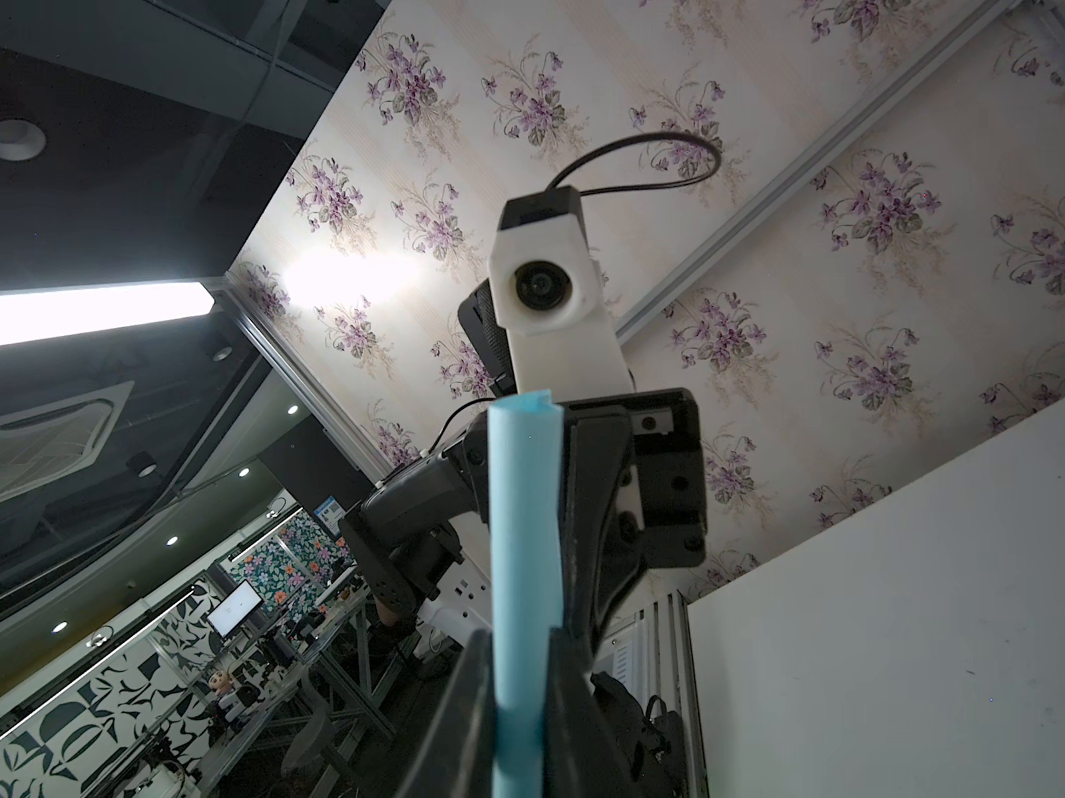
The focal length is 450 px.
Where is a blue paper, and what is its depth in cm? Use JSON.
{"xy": [524, 419], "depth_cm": 6.8}
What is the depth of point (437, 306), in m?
0.748
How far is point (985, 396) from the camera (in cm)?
57.9
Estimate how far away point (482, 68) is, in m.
0.634
